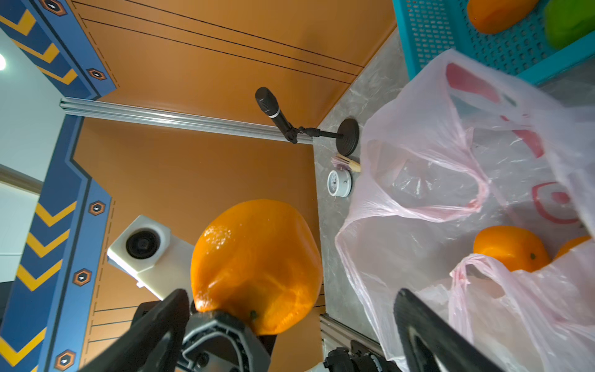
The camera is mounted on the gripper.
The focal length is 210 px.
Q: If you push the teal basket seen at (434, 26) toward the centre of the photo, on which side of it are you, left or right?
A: right
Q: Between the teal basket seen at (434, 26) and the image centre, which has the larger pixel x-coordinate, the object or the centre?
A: the object
